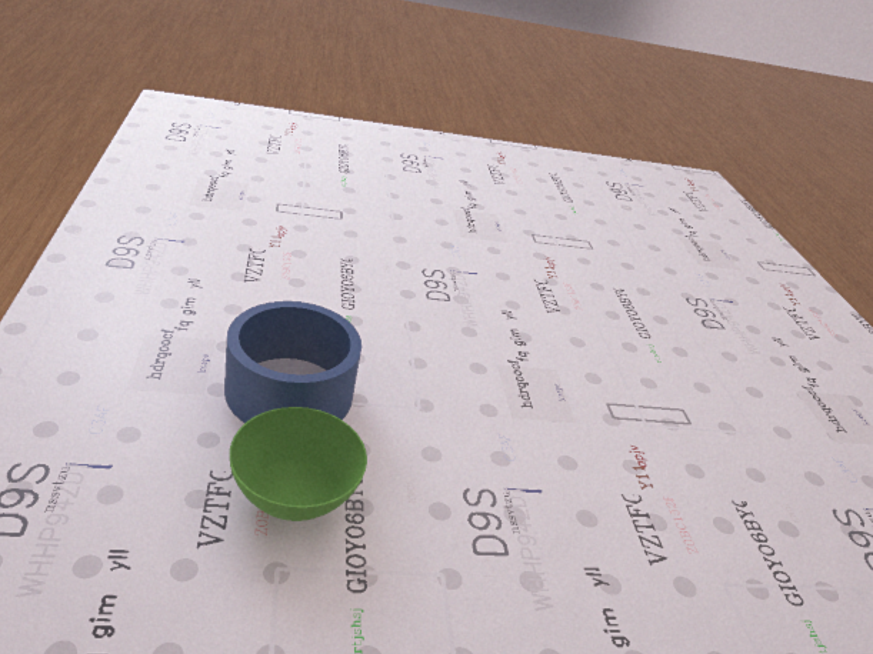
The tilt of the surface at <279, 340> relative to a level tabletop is 90°.
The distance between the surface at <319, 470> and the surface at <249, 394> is 6.8 cm.
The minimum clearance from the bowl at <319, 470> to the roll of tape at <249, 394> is 0.8 cm.
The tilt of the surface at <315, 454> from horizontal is 51°.
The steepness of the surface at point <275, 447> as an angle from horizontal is 54°.
